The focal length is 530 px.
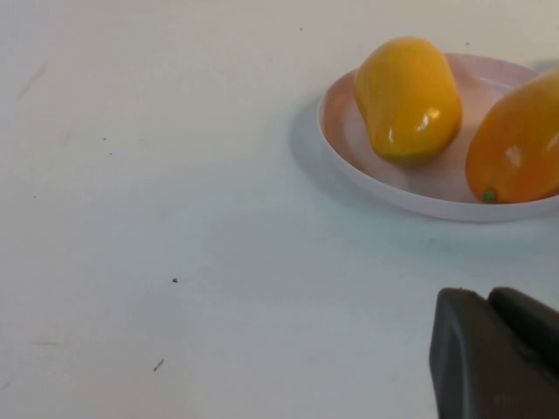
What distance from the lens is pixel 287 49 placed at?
0.475 meters

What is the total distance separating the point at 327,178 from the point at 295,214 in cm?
3.9

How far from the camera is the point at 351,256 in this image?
0.952ft

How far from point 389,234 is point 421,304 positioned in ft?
0.165

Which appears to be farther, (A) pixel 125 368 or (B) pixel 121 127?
(B) pixel 121 127

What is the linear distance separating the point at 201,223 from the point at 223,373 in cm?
10.1

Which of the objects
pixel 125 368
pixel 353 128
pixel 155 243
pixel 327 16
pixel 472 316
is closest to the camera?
pixel 472 316

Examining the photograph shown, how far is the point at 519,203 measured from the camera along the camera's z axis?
275 mm

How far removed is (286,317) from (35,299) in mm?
132

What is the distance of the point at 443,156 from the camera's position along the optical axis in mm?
344

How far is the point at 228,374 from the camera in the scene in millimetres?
241

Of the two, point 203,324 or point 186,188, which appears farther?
point 186,188

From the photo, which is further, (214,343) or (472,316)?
(214,343)

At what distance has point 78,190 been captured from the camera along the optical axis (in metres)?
0.343

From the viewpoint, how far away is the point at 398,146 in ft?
0.979

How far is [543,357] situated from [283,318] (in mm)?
184

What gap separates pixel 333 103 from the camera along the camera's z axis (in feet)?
1.229

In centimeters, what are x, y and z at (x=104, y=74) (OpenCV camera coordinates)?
(-14.8, -12.2, 45.7)

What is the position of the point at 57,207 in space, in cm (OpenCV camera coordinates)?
(-13.7, -0.6, 33.3)

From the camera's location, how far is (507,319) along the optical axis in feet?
0.313

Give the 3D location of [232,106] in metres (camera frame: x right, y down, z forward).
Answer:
(-0.034, -0.086, 0.409)

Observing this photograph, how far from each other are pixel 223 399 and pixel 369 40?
36.0 cm

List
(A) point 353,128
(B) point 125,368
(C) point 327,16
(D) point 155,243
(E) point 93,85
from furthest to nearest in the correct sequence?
1. (C) point 327,16
2. (E) point 93,85
3. (A) point 353,128
4. (D) point 155,243
5. (B) point 125,368
